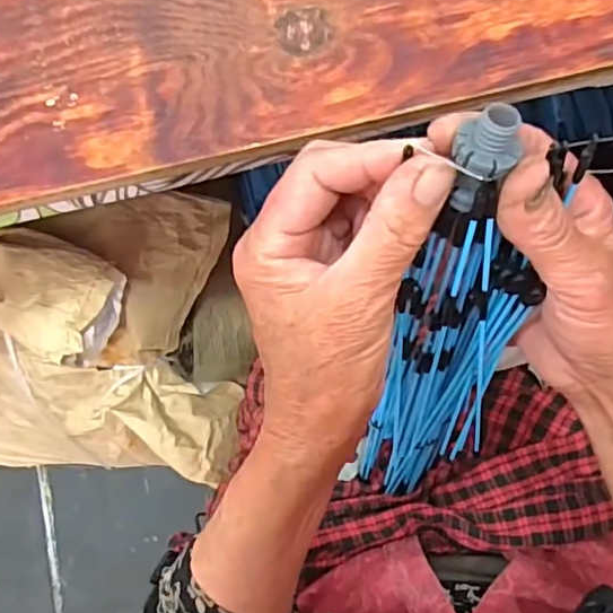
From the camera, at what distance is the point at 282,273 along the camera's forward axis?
25.1cm

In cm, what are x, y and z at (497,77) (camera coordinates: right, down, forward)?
(10.0, -11.7, 33.8)

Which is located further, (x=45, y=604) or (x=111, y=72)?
(x=45, y=604)

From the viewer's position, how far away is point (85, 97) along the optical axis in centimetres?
38.8

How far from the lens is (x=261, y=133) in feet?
1.187

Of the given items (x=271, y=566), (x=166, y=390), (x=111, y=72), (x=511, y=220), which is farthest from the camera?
(x=166, y=390)

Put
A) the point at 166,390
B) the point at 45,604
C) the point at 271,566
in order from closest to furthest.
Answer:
the point at 271,566
the point at 166,390
the point at 45,604

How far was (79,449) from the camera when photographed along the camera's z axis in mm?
958

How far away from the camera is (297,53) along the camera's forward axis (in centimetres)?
36.5

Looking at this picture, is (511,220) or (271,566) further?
(271,566)

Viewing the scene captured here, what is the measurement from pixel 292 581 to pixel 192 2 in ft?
1.073

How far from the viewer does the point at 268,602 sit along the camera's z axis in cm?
31.1

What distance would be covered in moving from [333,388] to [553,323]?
0.098 meters

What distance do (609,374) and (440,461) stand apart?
0.781 ft

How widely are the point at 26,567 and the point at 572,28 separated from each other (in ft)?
4.232

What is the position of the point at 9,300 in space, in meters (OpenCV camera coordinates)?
(-0.298, -0.002, 0.664)

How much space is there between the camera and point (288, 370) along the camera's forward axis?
25.1 centimetres

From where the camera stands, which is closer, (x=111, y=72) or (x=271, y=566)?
(x=271, y=566)

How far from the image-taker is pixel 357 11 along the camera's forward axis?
361mm

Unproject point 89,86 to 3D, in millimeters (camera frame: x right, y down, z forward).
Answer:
(-124, -125, 388)

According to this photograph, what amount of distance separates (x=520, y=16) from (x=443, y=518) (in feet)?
1.086

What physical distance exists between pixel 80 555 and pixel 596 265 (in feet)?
3.825

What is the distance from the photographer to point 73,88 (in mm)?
391
